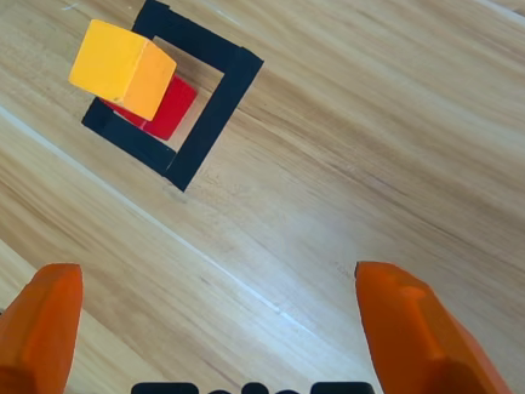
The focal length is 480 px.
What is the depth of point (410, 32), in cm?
28.2
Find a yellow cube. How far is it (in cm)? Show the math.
Location: (121, 67)
Opposite edges: (80, 47), (165, 88)
Span in pixels = √((165 - 80)² + (88 - 47)²) = 94 px
True span ≈ 5.3 cm
Distance = focal length · true span / span in pixels = 480 · 5.3 / 94 = 27.1 cm
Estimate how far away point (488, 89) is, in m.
0.268
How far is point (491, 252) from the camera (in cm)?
27.1
